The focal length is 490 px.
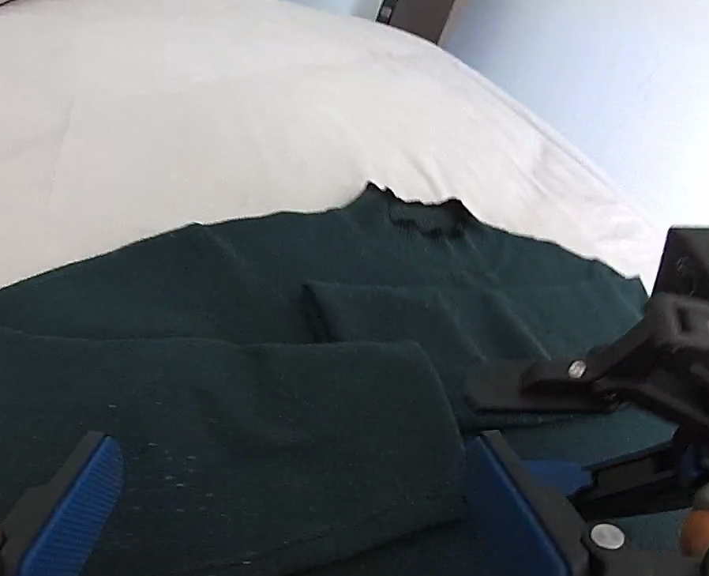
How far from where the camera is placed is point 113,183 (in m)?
0.31

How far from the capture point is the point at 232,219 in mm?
325

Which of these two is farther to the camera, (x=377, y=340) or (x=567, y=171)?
(x=567, y=171)

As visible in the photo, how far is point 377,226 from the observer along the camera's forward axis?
0.36 meters

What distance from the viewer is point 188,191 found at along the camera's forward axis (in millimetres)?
331

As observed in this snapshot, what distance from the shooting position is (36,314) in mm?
196

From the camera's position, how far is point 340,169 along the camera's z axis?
43.9 centimetres

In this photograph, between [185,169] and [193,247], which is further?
[185,169]

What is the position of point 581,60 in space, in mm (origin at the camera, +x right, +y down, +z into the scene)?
(876, -842, 1538)

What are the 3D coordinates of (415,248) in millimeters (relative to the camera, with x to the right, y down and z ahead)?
(46, -29, 362)

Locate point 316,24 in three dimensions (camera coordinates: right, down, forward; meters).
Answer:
(-0.070, -0.601, 0.994)

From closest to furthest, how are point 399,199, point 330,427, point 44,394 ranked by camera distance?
1. point 44,394
2. point 330,427
3. point 399,199

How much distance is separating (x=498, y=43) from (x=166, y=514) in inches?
85.73

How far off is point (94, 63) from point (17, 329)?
43.4cm

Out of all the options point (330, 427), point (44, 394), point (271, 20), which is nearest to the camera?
point (44, 394)

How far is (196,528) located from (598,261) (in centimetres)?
44.5

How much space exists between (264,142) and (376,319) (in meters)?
0.24

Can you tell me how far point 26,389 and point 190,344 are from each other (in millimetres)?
72

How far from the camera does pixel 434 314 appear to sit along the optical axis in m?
0.29

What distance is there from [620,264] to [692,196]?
3.534 ft

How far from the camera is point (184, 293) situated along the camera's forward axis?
0.24m

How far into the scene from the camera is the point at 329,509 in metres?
0.17

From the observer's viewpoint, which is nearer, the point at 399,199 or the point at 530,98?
the point at 399,199
